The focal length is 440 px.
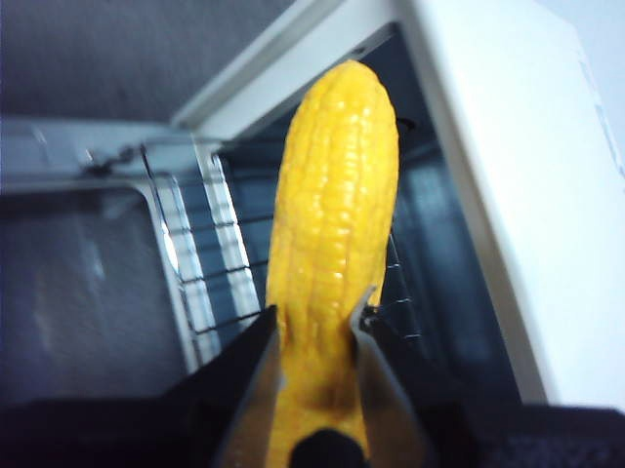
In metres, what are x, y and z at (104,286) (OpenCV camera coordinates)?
(-0.119, 0.030, 0.244)

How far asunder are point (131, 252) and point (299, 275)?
174mm

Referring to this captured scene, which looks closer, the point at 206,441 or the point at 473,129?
the point at 206,441

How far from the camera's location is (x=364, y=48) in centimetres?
18.6

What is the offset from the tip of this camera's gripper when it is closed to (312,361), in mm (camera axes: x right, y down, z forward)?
(-2, 9, -14)

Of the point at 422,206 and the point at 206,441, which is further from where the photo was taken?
the point at 422,206

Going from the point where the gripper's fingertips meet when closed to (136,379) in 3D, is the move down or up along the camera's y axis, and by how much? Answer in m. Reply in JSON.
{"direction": "down", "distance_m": 0.056}

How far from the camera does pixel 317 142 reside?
0.121m

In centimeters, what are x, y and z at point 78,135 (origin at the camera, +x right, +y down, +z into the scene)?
(-13.7, -5.6, 25.2)

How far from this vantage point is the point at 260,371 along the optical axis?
94 millimetres

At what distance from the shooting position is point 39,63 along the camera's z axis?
0.250 metres

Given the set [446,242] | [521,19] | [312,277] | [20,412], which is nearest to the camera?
[20,412]

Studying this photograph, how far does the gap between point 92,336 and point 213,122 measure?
0.135m

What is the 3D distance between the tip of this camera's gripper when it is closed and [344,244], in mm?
28

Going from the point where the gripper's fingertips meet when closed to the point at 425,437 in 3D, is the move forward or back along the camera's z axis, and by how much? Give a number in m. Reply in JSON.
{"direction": "back", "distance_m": 0.061}

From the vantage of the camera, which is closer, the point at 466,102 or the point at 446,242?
the point at 466,102

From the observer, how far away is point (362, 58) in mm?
191

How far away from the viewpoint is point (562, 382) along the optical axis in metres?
0.144

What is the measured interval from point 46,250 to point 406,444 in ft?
0.712

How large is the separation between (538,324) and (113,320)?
0.210 metres

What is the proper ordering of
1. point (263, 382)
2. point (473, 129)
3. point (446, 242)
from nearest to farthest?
point (263, 382), point (473, 129), point (446, 242)

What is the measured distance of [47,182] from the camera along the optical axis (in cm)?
23.7

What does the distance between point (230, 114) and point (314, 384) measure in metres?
0.171

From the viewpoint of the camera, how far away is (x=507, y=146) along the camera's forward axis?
6.36 inches

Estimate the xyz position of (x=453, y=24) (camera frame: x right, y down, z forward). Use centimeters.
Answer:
(4.7, -7.4, 15.8)

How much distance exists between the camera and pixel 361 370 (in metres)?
0.113

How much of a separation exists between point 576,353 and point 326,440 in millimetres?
96
